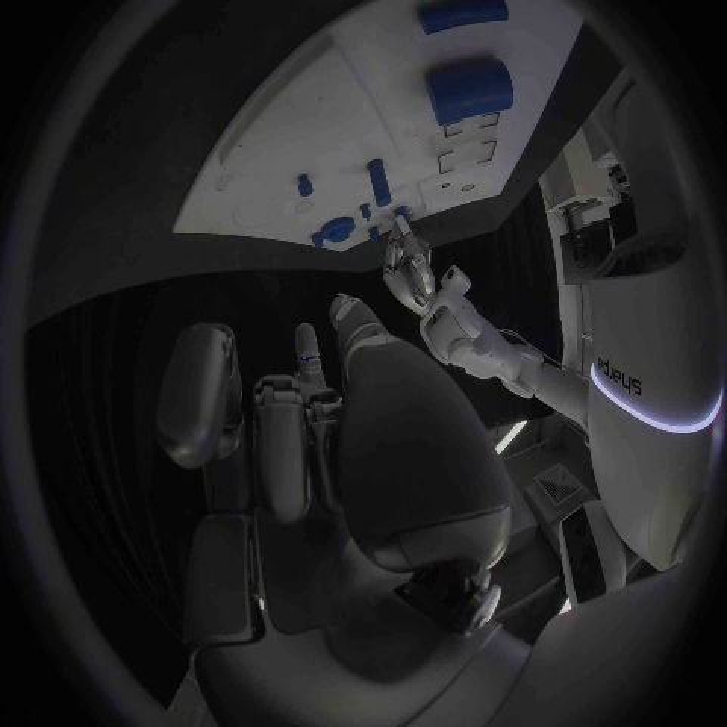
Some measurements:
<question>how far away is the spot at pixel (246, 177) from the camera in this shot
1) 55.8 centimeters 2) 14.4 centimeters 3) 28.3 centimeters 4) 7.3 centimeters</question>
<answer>2)</answer>
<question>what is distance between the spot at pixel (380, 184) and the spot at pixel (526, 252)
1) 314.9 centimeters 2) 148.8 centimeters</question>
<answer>2)</answer>
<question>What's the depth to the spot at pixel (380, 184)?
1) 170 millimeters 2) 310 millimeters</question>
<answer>1)</answer>
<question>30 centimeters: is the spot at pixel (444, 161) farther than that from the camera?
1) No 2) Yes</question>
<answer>1)</answer>
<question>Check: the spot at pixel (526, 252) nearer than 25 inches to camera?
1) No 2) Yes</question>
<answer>1)</answer>
